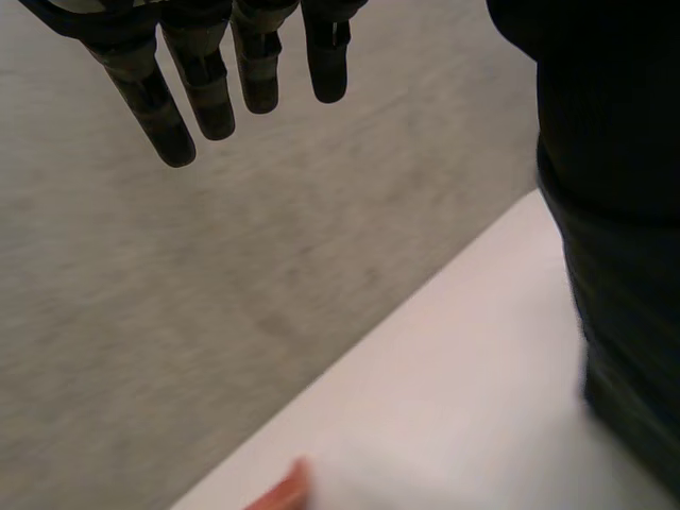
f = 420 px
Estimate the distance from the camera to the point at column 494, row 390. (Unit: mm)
361mm
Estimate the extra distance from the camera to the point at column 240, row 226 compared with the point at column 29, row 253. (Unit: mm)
118mm
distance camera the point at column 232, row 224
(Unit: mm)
597mm
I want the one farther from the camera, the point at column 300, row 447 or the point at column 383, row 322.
the point at column 383, row 322
